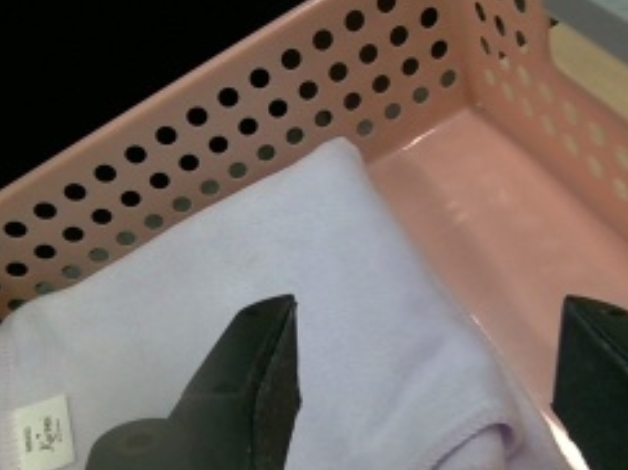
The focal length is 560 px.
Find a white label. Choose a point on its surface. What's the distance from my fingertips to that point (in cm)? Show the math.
Where the fingertips would meet: pixel (423, 336), depth ≈ 11.2 cm
White label: pixel (42, 424), depth ≈ 20.3 cm
Forward = object depth - fingertip depth = 20.3 - 11.2 = 9.1 cm
Right of the fingertips ≈ -13.1 cm
Down from the fingertips ≈ 3.7 cm
Distance = sqrt(forward^2 + right^2 + down^2) = sqrt(9.1^2 + (-13.1)^2 + 3.7^2) = 16.4 cm
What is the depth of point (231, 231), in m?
0.229
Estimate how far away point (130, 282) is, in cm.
23.1
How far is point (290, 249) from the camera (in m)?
0.214
